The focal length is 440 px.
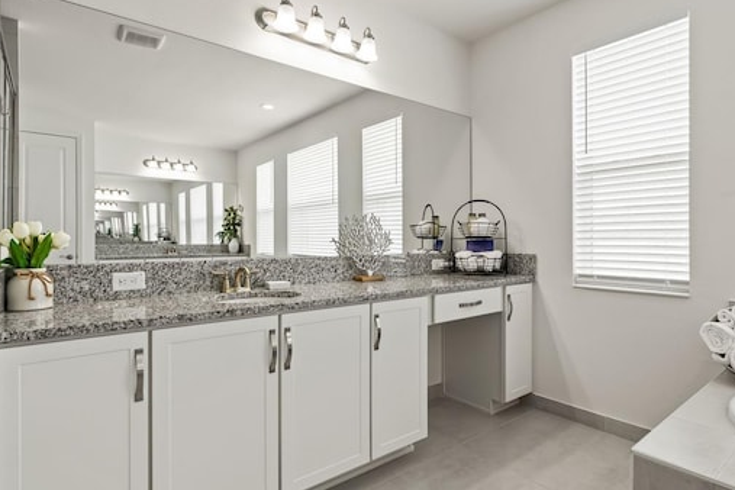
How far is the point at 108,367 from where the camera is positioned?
1377 mm

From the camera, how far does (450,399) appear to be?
3.08 meters

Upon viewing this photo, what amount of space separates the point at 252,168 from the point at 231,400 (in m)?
1.19

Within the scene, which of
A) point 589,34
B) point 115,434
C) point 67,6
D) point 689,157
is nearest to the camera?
point 115,434

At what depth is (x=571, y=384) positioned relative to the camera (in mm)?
2634

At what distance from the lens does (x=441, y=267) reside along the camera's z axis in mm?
3129

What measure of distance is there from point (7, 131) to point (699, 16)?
9.87ft

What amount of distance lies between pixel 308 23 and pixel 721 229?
2.27 metres

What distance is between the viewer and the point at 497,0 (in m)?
2.63

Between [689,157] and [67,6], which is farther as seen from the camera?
[689,157]

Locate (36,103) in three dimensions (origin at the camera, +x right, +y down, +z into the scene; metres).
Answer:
(-1.22, -0.53, 1.74)

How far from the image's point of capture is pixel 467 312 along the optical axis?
95.1 inches

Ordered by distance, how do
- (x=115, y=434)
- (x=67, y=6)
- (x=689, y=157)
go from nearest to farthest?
(x=115, y=434)
(x=67, y=6)
(x=689, y=157)

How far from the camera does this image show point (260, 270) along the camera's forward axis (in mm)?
2277

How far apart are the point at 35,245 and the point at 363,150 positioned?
1.69 metres

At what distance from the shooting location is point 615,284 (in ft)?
7.96

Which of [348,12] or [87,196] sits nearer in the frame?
[87,196]

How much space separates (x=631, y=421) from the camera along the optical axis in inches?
92.9

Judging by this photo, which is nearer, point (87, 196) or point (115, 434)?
point (115, 434)

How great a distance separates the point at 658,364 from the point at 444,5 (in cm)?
239

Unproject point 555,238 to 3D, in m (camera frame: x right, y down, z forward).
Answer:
(1.17, -0.04, 2.68)

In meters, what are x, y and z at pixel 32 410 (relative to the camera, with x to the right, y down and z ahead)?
(-0.90, 0.45, 1.27)

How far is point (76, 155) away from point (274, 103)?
937 millimetres
